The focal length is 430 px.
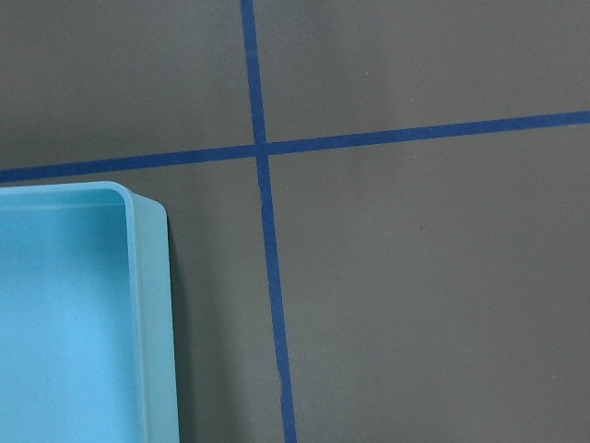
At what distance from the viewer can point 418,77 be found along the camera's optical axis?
13.91 inches

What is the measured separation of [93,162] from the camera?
0.350 metres

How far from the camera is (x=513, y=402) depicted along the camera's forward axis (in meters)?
0.363

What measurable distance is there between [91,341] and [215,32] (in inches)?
10.79

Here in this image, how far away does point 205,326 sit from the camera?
1.167ft

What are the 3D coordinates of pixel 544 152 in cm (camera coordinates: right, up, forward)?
(21.0, 5.7, 35.7)

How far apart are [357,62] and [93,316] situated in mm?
302

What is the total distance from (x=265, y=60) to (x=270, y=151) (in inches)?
2.95

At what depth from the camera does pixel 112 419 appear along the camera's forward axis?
1.156 ft

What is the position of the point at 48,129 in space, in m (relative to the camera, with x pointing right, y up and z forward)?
(-0.203, 0.074, 0.348)

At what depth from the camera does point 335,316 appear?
358 mm

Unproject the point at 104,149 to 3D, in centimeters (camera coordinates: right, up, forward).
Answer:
(-15.7, 5.8, 35.0)

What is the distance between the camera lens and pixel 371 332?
1.177 ft

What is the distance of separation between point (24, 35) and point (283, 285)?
29.5 centimetres

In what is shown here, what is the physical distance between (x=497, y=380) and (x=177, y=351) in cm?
27.2

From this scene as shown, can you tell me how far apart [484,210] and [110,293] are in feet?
1.046

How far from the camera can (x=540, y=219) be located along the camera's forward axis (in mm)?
359

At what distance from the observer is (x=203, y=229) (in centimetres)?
35.3
